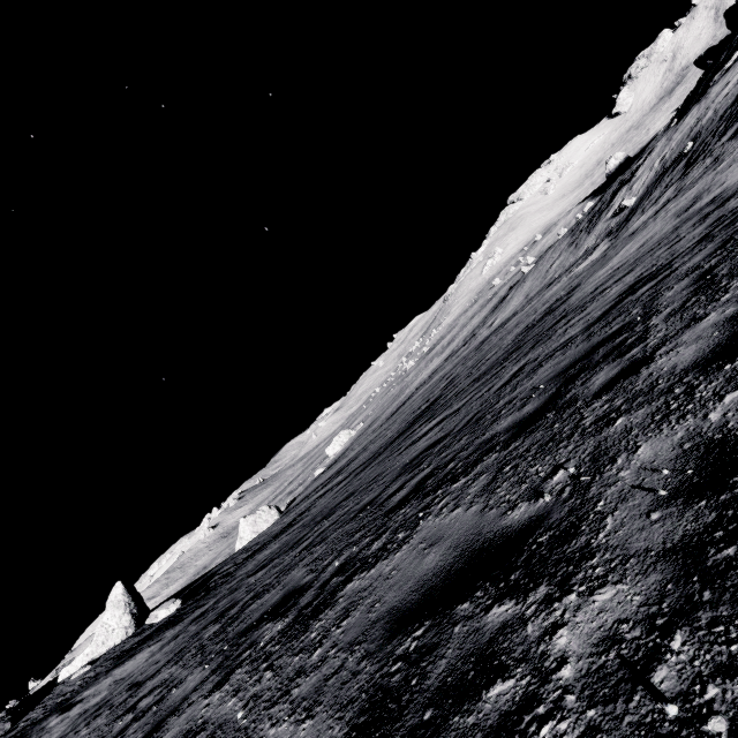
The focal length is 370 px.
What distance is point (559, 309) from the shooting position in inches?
535

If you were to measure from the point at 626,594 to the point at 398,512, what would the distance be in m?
3.76

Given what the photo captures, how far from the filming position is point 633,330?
181 inches

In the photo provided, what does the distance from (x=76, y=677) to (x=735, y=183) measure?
28.0 m

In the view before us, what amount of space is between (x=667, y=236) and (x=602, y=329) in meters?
7.92

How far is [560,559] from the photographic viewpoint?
6.01ft

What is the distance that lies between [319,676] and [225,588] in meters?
12.5

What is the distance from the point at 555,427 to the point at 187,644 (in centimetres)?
883

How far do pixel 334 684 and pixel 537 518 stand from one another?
5.50 feet

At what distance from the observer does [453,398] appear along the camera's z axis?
1357 centimetres

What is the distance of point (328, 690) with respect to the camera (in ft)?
7.76

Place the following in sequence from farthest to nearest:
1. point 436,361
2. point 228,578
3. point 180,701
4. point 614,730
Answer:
point 436,361 → point 228,578 → point 180,701 → point 614,730

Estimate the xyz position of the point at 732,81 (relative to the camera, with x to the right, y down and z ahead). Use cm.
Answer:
(2248, -1777, 2280)

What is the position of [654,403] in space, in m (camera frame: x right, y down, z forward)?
(1.94, 0.23, 2.51)

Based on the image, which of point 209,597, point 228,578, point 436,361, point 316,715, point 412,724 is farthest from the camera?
point 436,361

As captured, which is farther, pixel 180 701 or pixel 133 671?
pixel 133 671

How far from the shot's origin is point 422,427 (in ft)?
42.0

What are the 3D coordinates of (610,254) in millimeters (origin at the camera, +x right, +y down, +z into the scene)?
(10966, -5208, 16750)

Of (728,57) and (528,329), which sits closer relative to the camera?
(528,329)

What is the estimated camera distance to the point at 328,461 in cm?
6438

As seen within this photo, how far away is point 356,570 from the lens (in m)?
4.08

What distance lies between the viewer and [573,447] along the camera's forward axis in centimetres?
280

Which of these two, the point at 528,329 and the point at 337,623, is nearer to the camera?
the point at 337,623
